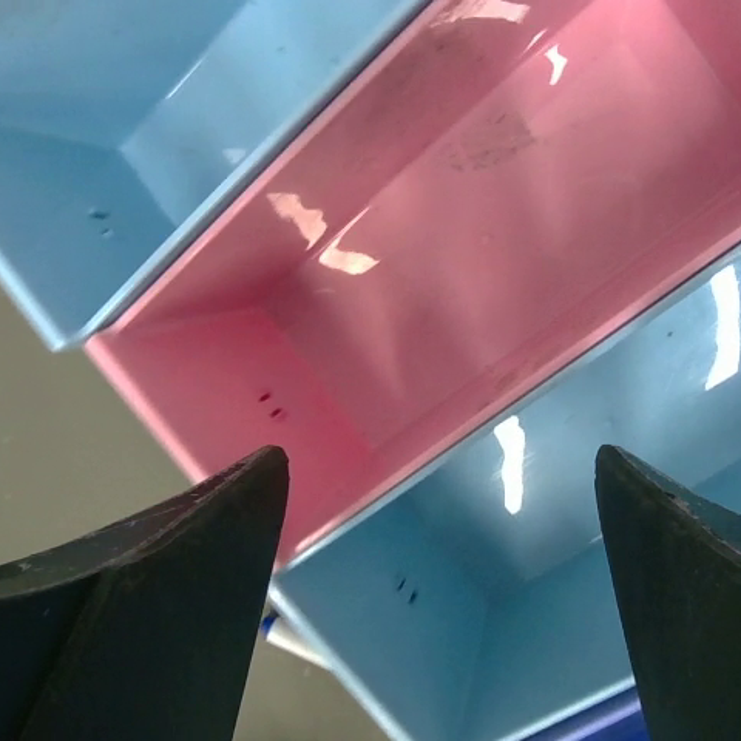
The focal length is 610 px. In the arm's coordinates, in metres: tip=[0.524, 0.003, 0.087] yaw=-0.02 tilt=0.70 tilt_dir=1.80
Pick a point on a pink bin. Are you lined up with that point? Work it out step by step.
Pink bin: at (539, 162)
Where the gripper would land if it went straight down: (440, 457)
Error right in the image ≈ 0.018 m
Error up in the image ≈ 0.077 m
Image right, in the arm's axes = (cos(yaw), sin(yaw)) = (cos(-0.02), sin(-0.02)) = (1.000, -0.020)
Image up, in the arm's axes = (-sin(yaw), cos(yaw)) = (0.020, 1.000)
Move = error right * image right + error up * image up = 0.018 * (1.000, -0.020) + 0.077 * (0.020, 1.000) = (0.020, 0.077) m
New position = tip + move = (0.524, 0.003) + (0.020, 0.077) = (0.544, 0.080) m
Length of the move = sqrt(0.020^2 + 0.077^2) = 0.080 m
Lined up (within 0.02 m)? 0.080 >= 0.02, so no
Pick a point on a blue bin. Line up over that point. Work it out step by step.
Blue bin: at (121, 116)
Where the gripper would land if it went straight down: (440, 457)
Error right in the image ≈ -0.115 m
Error up in the image ≈ 0.093 m
Image right, in the arm's axes = (cos(yaw), sin(yaw)) = (cos(-0.02), sin(-0.02)) = (1.000, -0.020)
Image up, in the arm's axes = (-sin(yaw), cos(yaw)) = (0.020, 1.000)
Move = error right * image right + error up * image up = -0.115 * (1.000, -0.020) + 0.093 * (0.020, 1.000) = (-0.113, 0.095) m
New position = tip + move = (0.524, 0.003) + (-0.113, 0.095) = (0.411, 0.098) m
Length of the move = sqrt((-0.113)^2 + 0.095^2) = 0.148 m
Lined up before moving (within 0.02 m)? 0.148 >= 0.02, so no
